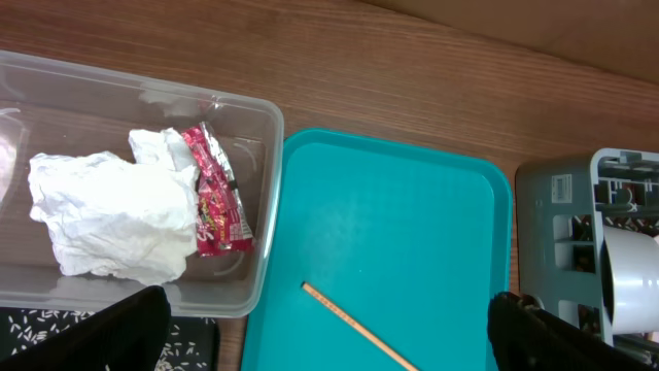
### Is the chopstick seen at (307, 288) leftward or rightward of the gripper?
From what I can see, left.

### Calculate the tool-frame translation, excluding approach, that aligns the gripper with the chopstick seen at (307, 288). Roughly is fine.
The alignment correction needed for the chopstick seen at (307, 288) in gripper coordinates is 3 centimetres to the left and 19 centimetres down.

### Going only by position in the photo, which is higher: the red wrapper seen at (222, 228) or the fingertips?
In the photo, the red wrapper seen at (222, 228) appears higher than the fingertips.

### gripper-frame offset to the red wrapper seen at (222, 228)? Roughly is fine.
It's 11 centimetres to the left, 12 centimetres down and 22 centimetres forward in the gripper's frame.

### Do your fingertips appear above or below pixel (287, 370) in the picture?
In the picture, the fingertips are above pixel (287, 370).

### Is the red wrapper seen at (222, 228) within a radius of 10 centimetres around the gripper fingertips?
No

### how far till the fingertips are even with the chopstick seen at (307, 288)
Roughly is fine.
Approximately 21 centimetres.

